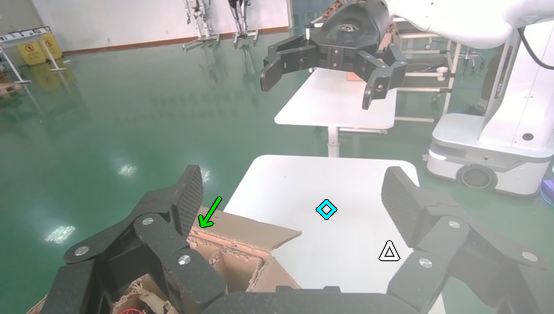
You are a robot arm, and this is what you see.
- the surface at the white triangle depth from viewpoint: 0.69 m.
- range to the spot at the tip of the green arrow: 0.47 m.
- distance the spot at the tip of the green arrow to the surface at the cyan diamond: 0.45 m.
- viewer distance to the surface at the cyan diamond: 0.83 m.
